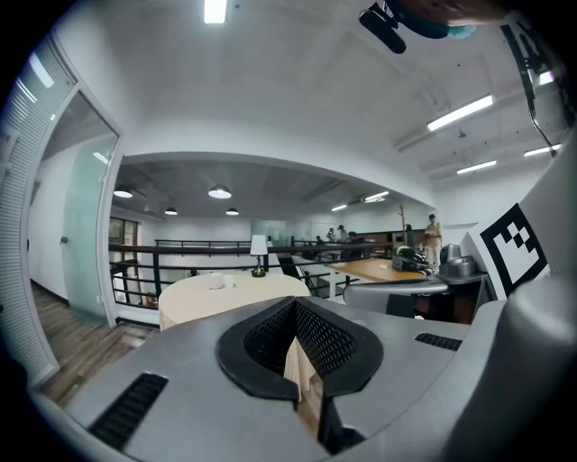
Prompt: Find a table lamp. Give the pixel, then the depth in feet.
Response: (260, 250), 3.8 feet

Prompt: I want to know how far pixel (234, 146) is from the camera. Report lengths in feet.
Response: Maybe 4.9 feet.

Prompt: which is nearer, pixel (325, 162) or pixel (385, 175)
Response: Pixel (325, 162), it seems.

